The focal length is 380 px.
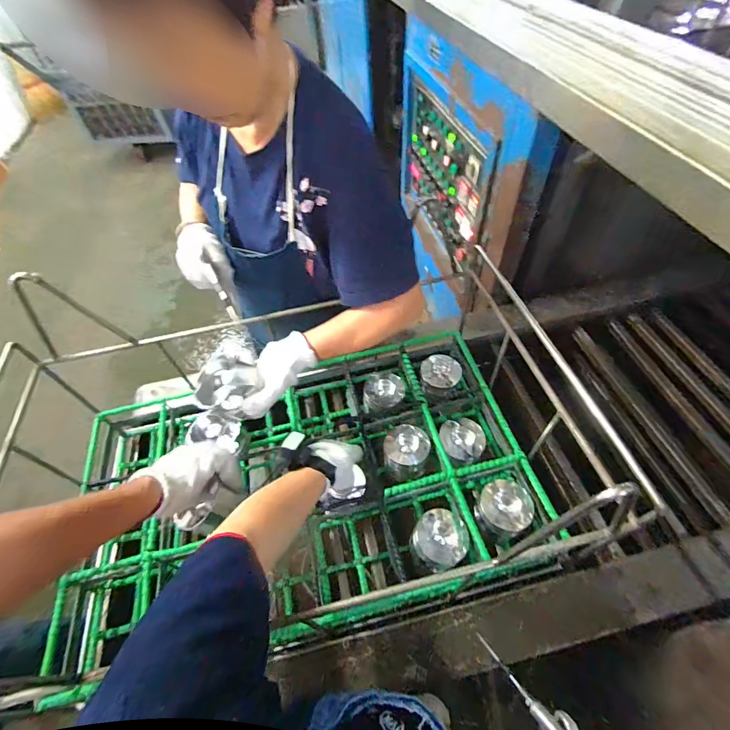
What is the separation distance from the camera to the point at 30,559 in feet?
1.171

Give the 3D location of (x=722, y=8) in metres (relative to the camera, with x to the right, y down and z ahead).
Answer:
(1.196, -1.193, 1.272)

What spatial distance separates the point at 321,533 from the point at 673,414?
32.91 inches

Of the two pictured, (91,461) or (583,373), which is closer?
(91,461)

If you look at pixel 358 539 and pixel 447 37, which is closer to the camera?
pixel 358 539

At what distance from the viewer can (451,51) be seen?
890 mm

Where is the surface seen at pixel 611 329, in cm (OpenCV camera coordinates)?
(64.4, -9.3, 99.0)

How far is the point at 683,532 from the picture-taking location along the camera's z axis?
682 mm

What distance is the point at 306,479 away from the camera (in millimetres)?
521

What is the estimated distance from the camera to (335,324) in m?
0.631

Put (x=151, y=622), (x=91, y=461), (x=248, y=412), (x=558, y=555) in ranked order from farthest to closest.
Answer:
1. (x=91, y=461)
2. (x=558, y=555)
3. (x=248, y=412)
4. (x=151, y=622)

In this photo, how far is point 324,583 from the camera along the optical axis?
0.647 metres

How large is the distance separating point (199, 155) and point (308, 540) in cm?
70.5

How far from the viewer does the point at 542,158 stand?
69.8 centimetres

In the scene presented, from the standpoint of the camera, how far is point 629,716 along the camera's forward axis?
25.87 inches

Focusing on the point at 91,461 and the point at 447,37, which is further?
the point at 447,37

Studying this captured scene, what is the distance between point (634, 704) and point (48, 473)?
3.519 feet

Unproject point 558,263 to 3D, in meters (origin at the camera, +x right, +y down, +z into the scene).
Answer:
(0.514, -0.269, 1.008)

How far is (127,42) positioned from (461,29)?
701 mm

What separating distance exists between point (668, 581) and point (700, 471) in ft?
0.941

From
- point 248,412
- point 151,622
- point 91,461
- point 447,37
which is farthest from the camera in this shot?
point 447,37

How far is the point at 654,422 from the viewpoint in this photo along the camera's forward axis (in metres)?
0.889

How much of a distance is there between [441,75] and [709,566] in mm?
1188
